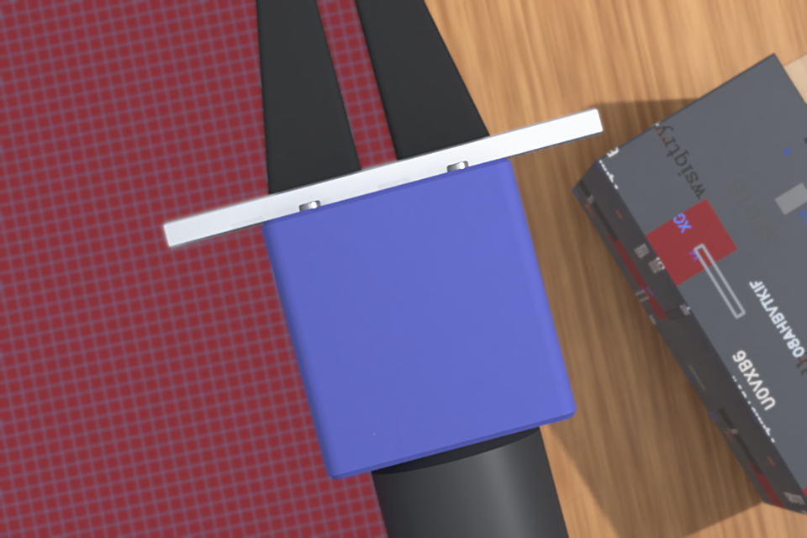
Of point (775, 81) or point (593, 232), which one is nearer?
point (775, 81)

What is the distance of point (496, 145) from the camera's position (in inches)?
16.58

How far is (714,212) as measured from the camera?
56.6 cm

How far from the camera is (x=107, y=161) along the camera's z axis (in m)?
1.577

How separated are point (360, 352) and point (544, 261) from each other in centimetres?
25.5

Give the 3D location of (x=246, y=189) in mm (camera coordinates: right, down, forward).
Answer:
(-135, -68, 1576)

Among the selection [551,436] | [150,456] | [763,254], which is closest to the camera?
[763,254]

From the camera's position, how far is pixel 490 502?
407mm

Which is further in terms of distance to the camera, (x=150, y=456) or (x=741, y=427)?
(x=150, y=456)

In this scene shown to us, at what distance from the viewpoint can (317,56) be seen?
0.422m

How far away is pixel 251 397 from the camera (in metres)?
1.563

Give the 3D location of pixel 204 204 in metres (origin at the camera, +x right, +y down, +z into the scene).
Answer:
(-0.171, -0.055, 1.575)

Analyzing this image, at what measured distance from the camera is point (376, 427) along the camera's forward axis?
0.402 m

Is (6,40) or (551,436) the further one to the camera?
(6,40)

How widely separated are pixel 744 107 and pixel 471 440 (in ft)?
0.685

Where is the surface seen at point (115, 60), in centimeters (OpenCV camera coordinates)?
(-24.9, -18.1, 158.3)

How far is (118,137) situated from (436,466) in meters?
1.209

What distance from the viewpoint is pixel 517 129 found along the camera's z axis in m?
0.421

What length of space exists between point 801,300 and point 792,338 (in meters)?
0.012

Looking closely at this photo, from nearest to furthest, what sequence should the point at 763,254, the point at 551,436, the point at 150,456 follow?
the point at 763,254
the point at 551,436
the point at 150,456

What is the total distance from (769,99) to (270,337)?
1.030 meters

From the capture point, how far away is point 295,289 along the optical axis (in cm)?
40.2
